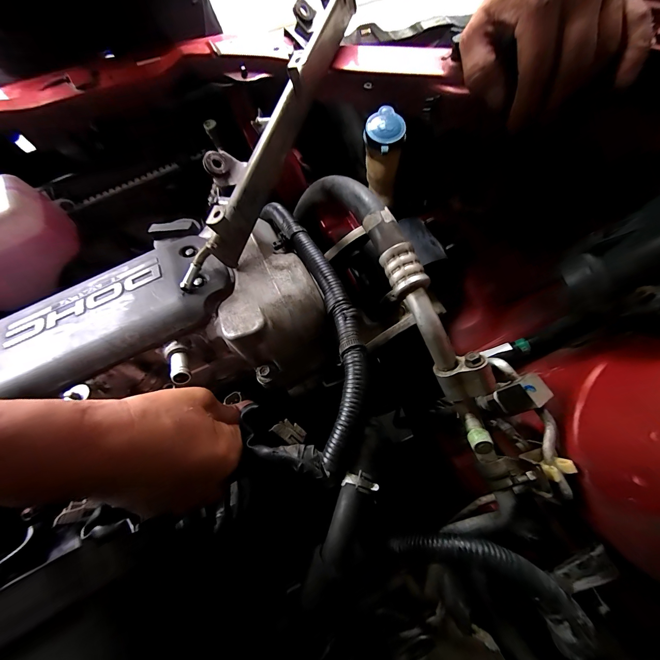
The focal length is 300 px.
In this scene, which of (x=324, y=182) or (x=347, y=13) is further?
(x=347, y=13)

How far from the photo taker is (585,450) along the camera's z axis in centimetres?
21.4

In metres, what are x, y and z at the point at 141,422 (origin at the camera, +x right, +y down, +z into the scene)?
(-0.116, 0.057, 0.184)

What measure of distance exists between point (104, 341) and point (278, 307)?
0.475 ft

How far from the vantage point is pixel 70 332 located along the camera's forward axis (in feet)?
0.83

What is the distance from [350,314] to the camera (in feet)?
0.82

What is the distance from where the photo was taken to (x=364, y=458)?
0.21 meters

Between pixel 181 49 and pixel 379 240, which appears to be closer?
pixel 379 240

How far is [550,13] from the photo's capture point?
0.20 metres

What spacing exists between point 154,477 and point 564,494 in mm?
285

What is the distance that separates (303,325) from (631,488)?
24.5 centimetres

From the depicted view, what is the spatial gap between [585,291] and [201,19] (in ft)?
2.26

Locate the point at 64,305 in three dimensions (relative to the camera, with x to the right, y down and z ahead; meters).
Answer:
(-0.243, -0.022, 0.273)

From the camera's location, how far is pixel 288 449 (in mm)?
220

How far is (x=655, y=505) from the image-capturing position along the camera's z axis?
16.9 cm

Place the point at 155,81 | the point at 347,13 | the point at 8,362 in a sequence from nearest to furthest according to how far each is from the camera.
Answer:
the point at 8,362 < the point at 347,13 < the point at 155,81

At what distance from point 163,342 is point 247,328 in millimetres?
73

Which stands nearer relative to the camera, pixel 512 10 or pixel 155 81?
pixel 512 10

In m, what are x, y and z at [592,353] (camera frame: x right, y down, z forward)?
(0.229, 0.020, 0.260)

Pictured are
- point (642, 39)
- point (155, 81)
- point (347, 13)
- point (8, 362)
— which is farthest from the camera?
point (155, 81)

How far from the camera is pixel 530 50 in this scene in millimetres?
213

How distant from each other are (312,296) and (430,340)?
107 mm

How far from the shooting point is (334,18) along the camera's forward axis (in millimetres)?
320
